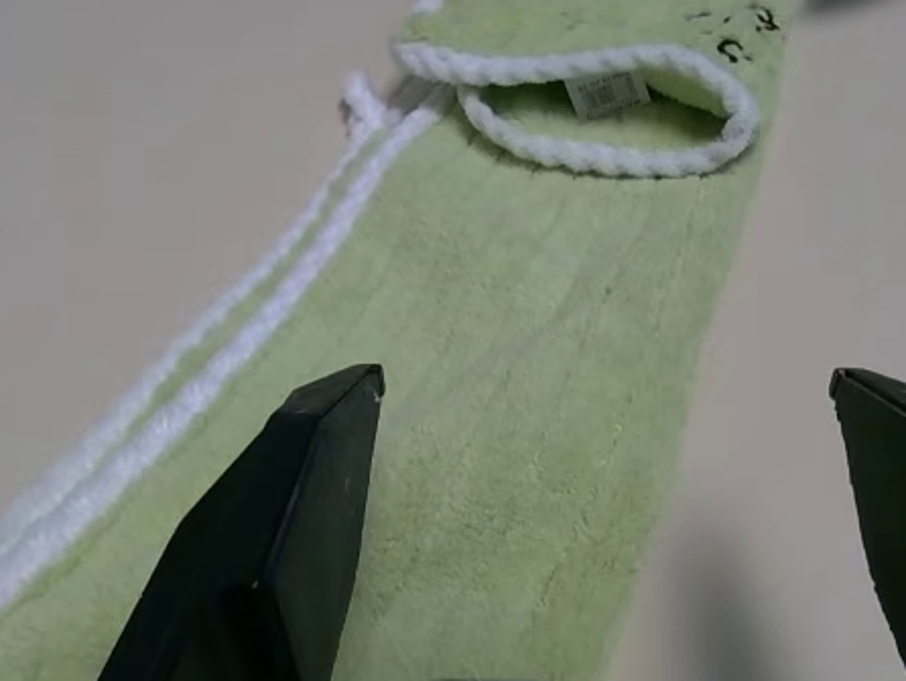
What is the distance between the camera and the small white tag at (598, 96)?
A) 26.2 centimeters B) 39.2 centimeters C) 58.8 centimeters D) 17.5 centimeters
A) 26.2 centimeters
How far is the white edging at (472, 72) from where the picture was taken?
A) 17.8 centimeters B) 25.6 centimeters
B) 25.6 centimeters
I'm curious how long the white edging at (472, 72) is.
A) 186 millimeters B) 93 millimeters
B) 93 millimeters
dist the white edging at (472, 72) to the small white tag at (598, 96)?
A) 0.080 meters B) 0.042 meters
B) 0.042 meters
